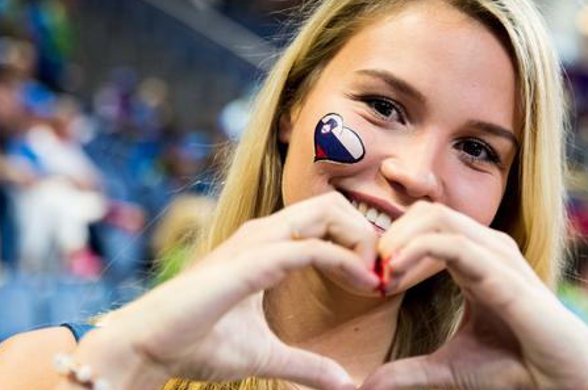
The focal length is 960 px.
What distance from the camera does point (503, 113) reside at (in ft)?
3.93

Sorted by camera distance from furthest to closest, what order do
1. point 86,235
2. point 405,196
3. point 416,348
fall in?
point 86,235, point 416,348, point 405,196

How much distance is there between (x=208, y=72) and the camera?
10.6 m

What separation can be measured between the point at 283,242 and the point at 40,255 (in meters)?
4.41

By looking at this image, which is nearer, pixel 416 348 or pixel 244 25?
pixel 416 348

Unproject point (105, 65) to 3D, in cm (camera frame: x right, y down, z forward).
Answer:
(-195, -135, 1015)

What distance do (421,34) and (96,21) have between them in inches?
382

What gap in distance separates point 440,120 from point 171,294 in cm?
43

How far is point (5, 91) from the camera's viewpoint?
5.20m

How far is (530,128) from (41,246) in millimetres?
4269

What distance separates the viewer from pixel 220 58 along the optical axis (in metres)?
10.7

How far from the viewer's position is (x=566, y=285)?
12.7 feet

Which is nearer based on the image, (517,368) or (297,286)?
(517,368)

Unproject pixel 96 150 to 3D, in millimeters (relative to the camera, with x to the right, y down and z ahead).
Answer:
(-1563, -353, 7733)

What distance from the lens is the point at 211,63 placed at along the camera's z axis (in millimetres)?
10662

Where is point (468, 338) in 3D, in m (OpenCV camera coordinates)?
(0.19, 0.16, 1.04)

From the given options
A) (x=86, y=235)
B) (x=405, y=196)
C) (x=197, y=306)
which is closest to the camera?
(x=197, y=306)

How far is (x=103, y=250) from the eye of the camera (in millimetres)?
5718

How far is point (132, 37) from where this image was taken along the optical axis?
1064 centimetres

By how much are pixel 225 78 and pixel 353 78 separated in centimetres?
941

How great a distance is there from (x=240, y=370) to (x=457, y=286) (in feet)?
1.80

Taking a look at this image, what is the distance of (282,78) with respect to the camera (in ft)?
4.48

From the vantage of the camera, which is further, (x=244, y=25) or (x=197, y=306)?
(x=244, y=25)
